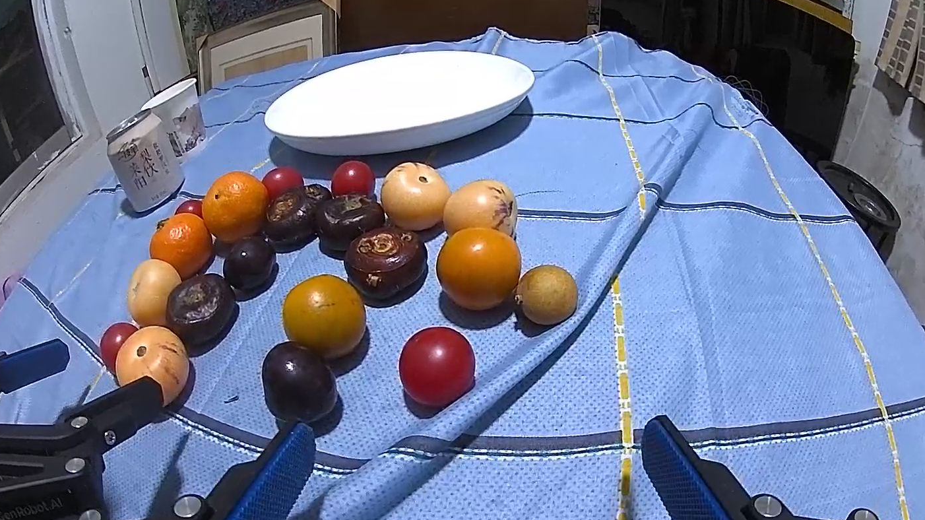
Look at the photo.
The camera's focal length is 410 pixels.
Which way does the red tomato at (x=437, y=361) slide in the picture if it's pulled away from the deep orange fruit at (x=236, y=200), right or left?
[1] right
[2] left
[1] right
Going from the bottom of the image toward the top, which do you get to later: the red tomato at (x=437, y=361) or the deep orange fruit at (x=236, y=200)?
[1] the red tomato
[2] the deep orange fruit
[2] the deep orange fruit
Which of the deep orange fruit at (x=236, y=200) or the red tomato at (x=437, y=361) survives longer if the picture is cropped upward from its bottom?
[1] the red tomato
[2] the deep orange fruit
[2] the deep orange fruit
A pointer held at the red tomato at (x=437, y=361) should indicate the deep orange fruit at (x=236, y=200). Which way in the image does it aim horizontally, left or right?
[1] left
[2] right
[1] left
